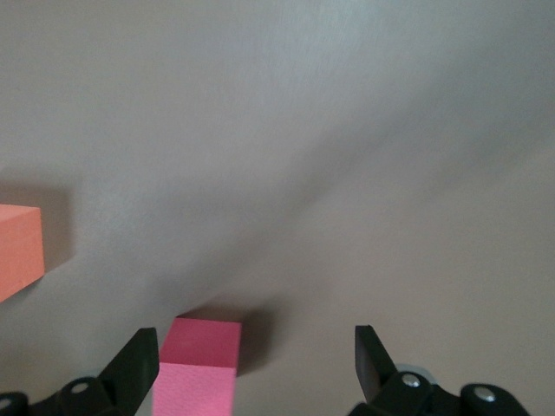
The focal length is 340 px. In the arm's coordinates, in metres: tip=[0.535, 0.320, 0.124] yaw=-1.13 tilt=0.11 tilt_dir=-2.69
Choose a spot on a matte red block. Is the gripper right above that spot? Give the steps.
Matte red block: pixel (22, 257)
Spot straight below the gripper: (265, 245)
Offset right in the image ~ -0.189 m
Offset up in the image ~ 0.001 m
Image right, in the arm's axes = (cos(yaw), sin(yaw)) = (cos(-1.13), sin(-1.13)) = (0.427, -0.904)
Image up, in the arm's axes = (-sin(yaw), cos(yaw)) = (0.904, 0.427)
Move = offset right * image right + offset up * image up = -0.189 * (0.427, -0.904) + 0.001 * (0.904, 0.427) = (-0.080, 0.171) m
Target = tip + move = (0.535, 0.320) + (-0.080, 0.171) = (0.455, 0.491) m
Distance to move = sqrt((-0.080)**2 + 0.171**2) = 0.189 m
Lined up (within 0.02 m)? 0.189 >= 0.02, so no
